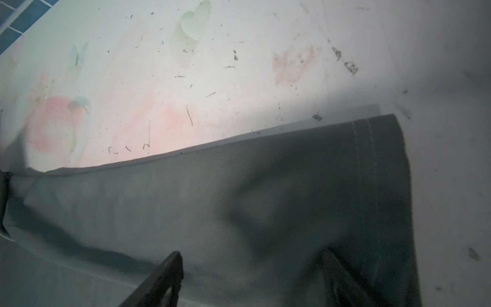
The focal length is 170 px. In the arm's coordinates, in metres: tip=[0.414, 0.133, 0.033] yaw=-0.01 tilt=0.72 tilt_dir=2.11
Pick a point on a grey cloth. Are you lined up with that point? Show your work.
Grey cloth: pixel (249, 204)
Going straight down, the gripper lands at: (253, 251)
Offset right in the picture ≈ -0.002 m
Offset up in the picture ≈ 0.026 m
Picture right, in the arm's axes = (cos(yaw), sin(yaw)) = (cos(-0.01), sin(-0.01)) = (1.000, -0.010)
Picture up, in the arm's axes = (-sin(yaw), cos(yaw)) = (0.010, 1.000)
Move = offset right * picture right + offset up * picture up = -0.002 * (1.000, -0.010) + 0.026 * (0.010, 1.000) = (-0.002, 0.026) m
Target = tip + move = (0.414, 0.133) + (-0.002, 0.026) = (0.412, 0.159) m
Distance to move = sqrt((-0.002)^2 + 0.026^2) = 0.026 m
Lined up (within 0.02 m)? 0.026 >= 0.02, so no
